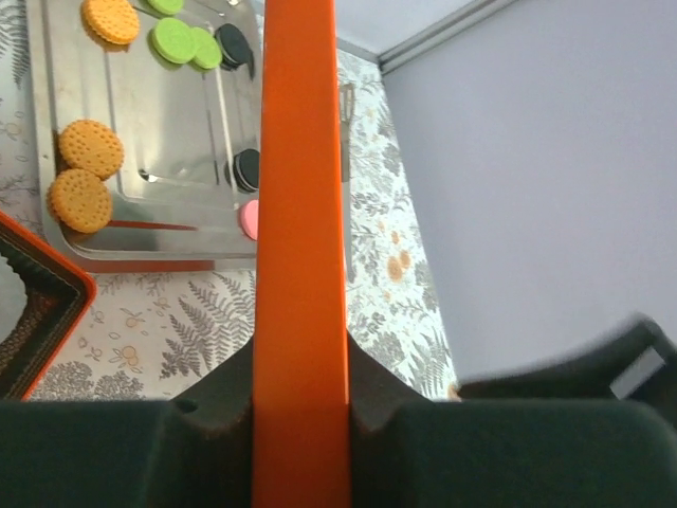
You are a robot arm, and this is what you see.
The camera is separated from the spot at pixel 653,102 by 65.1 cm.
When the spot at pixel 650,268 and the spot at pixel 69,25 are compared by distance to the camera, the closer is the spot at pixel 69,25.
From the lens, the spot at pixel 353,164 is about 67.7 cm away.
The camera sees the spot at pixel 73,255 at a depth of 32.7 cm.
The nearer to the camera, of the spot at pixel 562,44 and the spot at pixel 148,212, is the spot at pixel 148,212.
